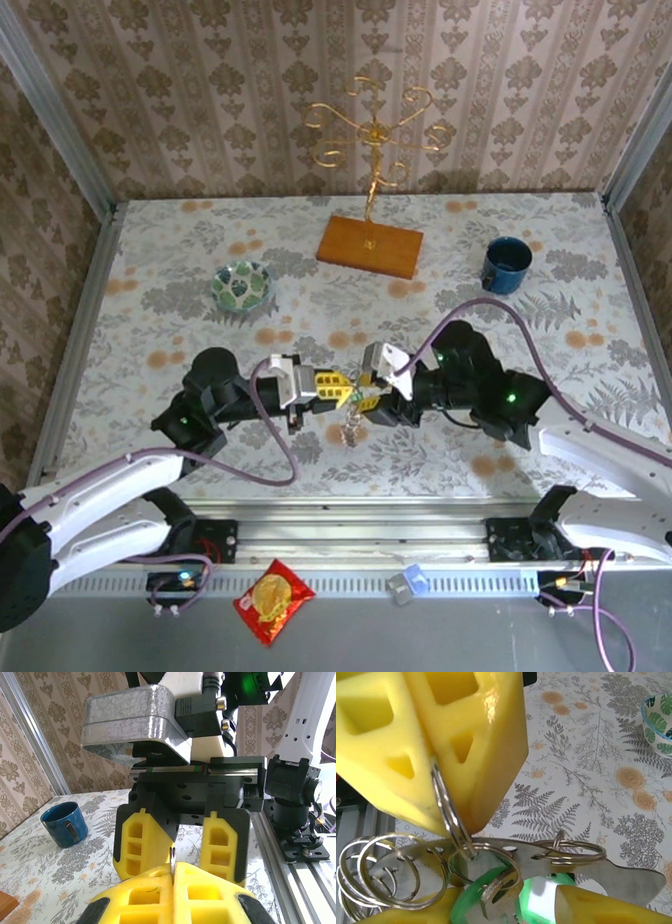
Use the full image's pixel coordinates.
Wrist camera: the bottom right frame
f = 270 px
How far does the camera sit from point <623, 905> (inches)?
2.8in from the camera.
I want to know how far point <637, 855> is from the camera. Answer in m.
0.301m or so.
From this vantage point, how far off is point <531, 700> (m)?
0.485m, roughly.
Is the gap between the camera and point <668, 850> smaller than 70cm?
yes
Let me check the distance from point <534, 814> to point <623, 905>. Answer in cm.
Roughly 26.4cm.
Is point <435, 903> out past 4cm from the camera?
yes
